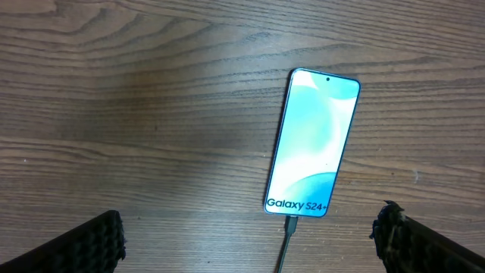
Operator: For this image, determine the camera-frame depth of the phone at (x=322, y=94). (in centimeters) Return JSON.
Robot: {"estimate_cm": 24.7}
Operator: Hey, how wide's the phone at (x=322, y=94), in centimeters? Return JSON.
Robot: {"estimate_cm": 7.4}
